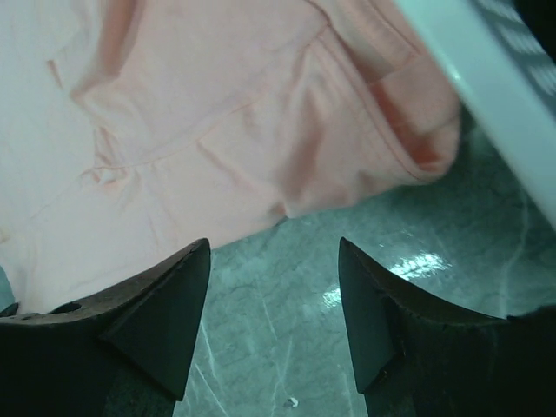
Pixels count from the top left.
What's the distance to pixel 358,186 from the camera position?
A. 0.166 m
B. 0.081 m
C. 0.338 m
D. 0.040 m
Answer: A. 0.166 m
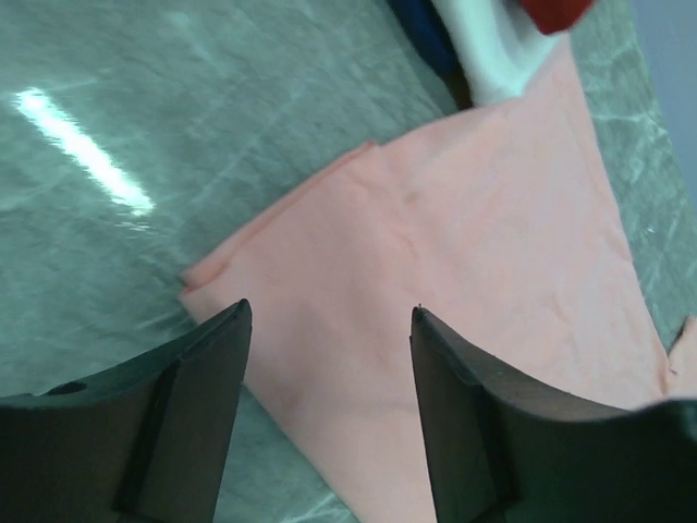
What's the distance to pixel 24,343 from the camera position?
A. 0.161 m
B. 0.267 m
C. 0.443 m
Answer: A. 0.161 m
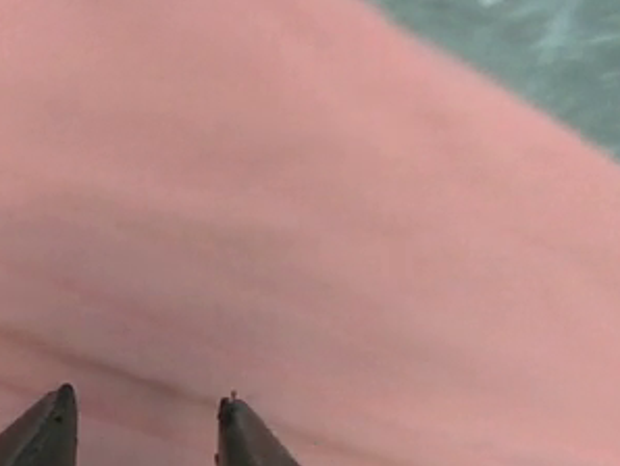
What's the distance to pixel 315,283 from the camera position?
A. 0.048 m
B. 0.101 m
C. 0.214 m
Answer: C. 0.214 m
